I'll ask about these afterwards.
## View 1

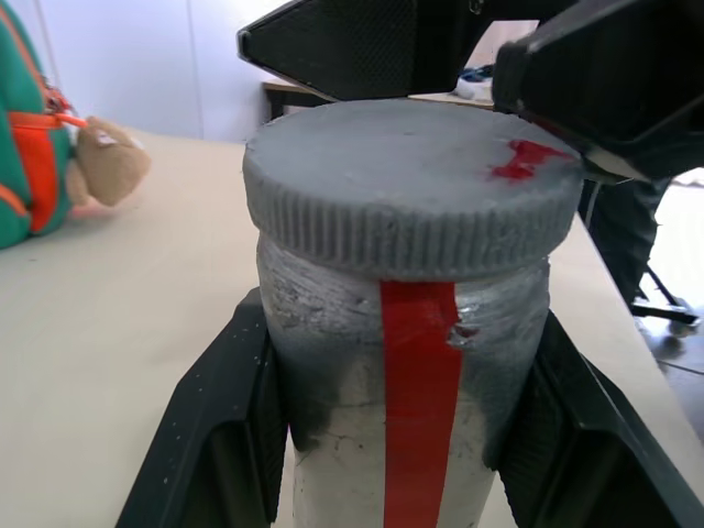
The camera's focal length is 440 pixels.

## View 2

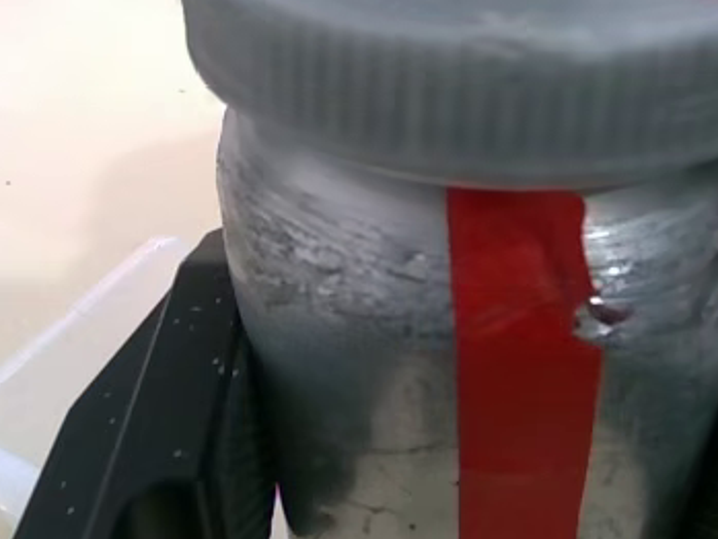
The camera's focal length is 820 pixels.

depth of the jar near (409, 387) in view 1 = 5.9 cm
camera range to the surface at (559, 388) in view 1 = 6.2 cm
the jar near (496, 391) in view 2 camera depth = 6.0 cm
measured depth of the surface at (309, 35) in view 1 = 11.0 cm
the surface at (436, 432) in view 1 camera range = 6.3 cm
